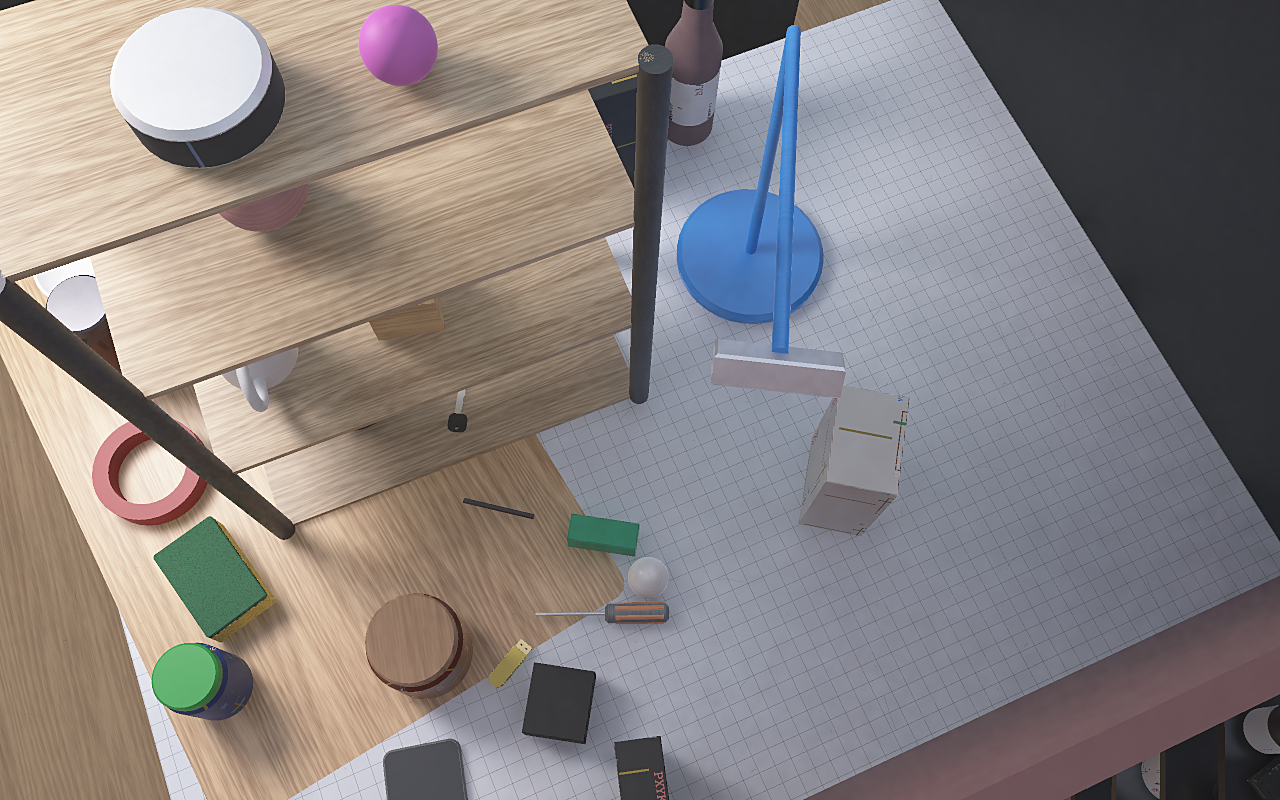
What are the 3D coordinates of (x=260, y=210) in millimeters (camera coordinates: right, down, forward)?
(-257, -129, 761)

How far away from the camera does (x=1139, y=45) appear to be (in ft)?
3.453

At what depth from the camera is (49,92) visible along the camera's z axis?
0.629m

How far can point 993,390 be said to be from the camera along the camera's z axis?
1.182 meters

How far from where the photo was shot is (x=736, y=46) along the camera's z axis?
1820 mm

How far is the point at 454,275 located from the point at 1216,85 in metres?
0.687

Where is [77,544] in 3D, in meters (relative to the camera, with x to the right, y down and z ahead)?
(-1.008, 0.259, 2.010)

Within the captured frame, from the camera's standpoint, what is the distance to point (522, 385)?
3.829 feet

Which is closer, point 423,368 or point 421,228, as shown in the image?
point 421,228

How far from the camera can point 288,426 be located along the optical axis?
95.3cm

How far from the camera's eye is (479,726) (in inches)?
41.65

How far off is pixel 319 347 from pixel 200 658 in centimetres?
29.0

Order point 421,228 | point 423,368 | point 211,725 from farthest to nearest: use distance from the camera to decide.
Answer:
point 211,725
point 423,368
point 421,228

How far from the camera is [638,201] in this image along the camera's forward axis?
0.782m

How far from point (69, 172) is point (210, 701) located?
21.26 inches

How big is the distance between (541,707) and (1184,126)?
79.8cm

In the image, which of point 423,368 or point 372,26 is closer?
point 372,26
